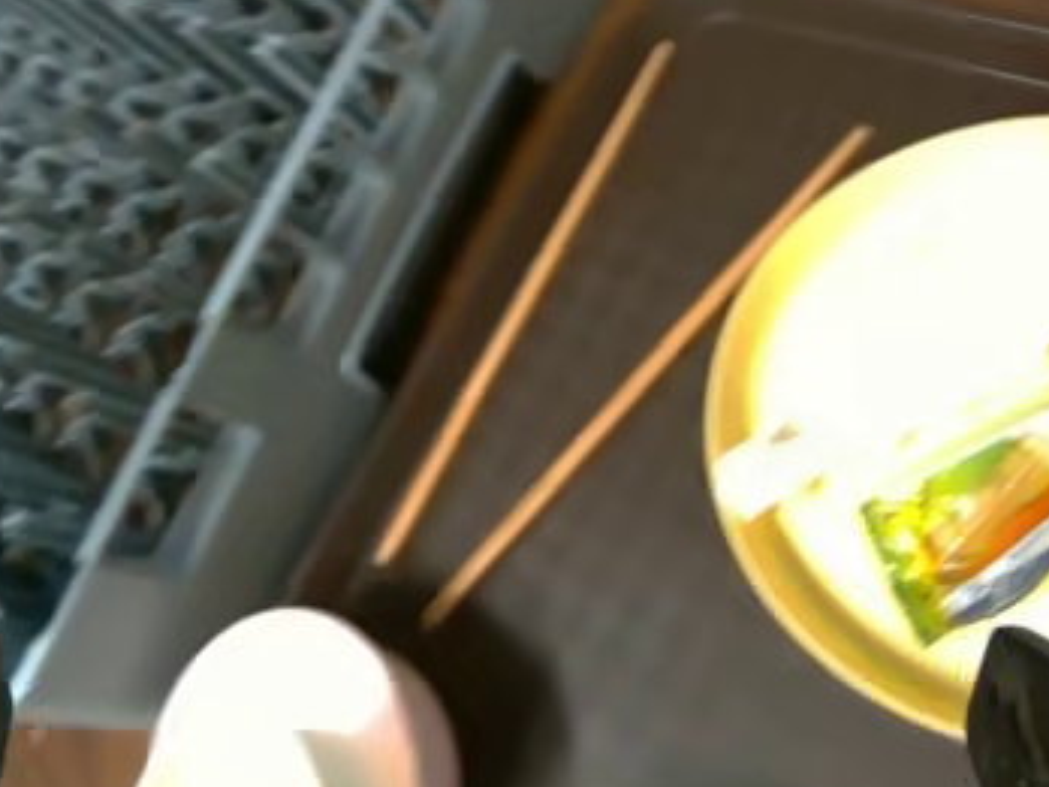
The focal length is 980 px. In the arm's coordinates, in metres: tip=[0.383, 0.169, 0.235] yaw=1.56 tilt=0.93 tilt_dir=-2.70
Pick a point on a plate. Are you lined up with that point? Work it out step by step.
Plate: at (938, 293)
Going straight down, the gripper lands at: (886, 732)
Error right in the picture ≈ 0.036 m
Error up in the picture ≈ 0.124 m
Picture right, in the arm's axes = (cos(yaw), sin(yaw)) = (cos(1.56), sin(1.56)) = (0.011, 1.000)
Picture up, in the arm's axes = (-sin(yaw), cos(yaw)) = (-1.000, 0.011)
Move = error right × picture right + error up × picture up = 0.036 × (0.011, 1.000) + 0.124 × (-1.000, 0.011) = (-0.124, 0.037) m
New position = tip + move = (0.383, 0.169) + (-0.124, 0.037) = (0.259, 0.206) m
Length of the move = √((-0.124)² + 0.037²) = 0.129 m
Lined up (within 0.02 m)? 0.129 ≥ 0.02, so no
